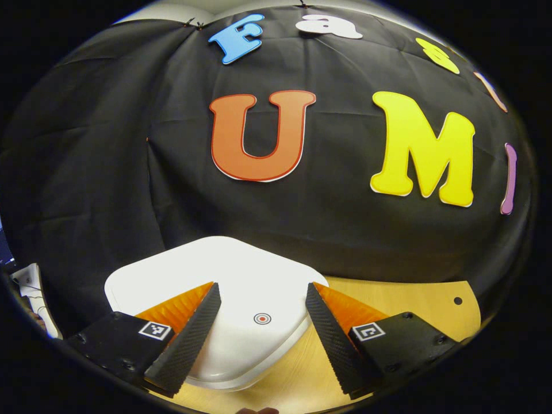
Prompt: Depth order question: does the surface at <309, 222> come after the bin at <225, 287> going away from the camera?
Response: Yes.

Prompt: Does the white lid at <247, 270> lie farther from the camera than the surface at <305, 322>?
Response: Yes.

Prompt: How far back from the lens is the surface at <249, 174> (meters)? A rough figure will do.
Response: 0.47 m.

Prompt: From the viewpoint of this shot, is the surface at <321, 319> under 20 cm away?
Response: Yes.

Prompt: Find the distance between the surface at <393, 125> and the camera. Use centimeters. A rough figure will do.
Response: 35 cm.

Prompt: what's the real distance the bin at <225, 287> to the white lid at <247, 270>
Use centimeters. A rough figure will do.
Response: 3 cm.

